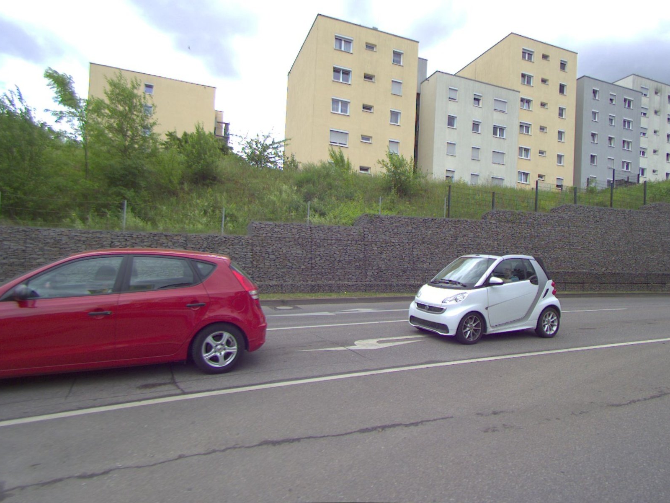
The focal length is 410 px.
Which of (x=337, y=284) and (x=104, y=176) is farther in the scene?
(x=104, y=176)

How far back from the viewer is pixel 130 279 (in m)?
4.69

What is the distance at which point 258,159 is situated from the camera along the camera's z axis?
2141cm

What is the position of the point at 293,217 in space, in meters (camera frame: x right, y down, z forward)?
(-1.56, -1.22, 15.63)

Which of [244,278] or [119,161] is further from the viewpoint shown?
[119,161]

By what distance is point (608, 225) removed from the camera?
19.0 m

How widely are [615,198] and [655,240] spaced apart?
10.4ft

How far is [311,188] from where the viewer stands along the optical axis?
698 inches

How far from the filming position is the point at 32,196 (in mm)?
13311

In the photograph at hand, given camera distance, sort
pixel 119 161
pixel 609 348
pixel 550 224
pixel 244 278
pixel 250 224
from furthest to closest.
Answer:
1. pixel 550 224
2. pixel 119 161
3. pixel 250 224
4. pixel 609 348
5. pixel 244 278

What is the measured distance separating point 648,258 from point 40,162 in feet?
83.5

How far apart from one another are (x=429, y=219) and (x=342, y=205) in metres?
3.65

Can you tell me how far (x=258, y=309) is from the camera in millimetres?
5464

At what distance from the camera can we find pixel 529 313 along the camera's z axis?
744 cm

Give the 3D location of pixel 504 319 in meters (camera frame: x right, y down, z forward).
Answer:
(3.03, 1.16, 7.23)

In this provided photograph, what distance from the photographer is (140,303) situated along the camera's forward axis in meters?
4.71

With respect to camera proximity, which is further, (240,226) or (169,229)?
(240,226)

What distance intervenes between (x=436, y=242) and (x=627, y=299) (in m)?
6.89

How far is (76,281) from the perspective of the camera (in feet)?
16.0

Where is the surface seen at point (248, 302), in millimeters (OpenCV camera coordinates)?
(-1096, 628, 5291)

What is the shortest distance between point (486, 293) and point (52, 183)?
13.3 meters

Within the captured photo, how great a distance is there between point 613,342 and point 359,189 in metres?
13.4

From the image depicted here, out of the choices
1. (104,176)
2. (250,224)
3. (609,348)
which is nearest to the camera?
(609,348)
